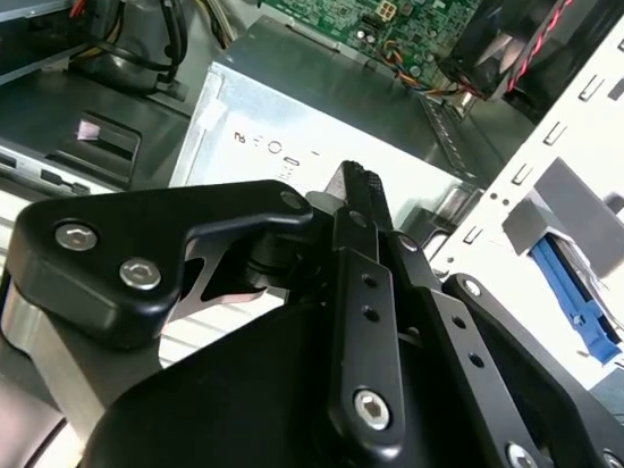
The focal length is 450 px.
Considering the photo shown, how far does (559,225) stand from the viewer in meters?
0.376

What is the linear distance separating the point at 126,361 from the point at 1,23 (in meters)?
0.240

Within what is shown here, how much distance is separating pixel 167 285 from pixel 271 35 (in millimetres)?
246

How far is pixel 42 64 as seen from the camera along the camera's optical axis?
0.919 feet

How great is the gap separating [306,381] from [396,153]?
15.8 centimetres

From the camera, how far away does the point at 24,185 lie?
0.224m

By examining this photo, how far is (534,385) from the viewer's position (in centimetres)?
9.4

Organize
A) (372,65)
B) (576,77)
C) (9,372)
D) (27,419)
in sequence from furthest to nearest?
(27,419), (372,65), (576,77), (9,372)

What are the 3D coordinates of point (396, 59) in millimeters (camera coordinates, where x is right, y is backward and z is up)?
(62, -321, 127)

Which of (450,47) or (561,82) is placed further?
(450,47)

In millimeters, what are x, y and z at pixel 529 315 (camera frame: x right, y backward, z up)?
(233, -478, -87)

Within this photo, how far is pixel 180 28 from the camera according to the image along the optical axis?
0.308 metres

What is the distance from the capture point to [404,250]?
12.0cm

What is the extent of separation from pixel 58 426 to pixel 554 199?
47.2cm

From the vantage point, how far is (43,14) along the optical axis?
10.15 inches

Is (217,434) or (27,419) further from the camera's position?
(27,419)

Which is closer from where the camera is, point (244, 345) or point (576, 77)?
point (244, 345)

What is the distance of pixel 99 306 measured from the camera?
0.069 meters

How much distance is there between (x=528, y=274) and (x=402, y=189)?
290 millimetres

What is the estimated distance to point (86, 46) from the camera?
0.323 metres

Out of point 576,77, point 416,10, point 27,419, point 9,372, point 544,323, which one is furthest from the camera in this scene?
point 544,323

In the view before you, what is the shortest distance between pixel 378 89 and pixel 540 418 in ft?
0.827

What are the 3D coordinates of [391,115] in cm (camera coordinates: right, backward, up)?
(4.7, -26.1, 7.0)
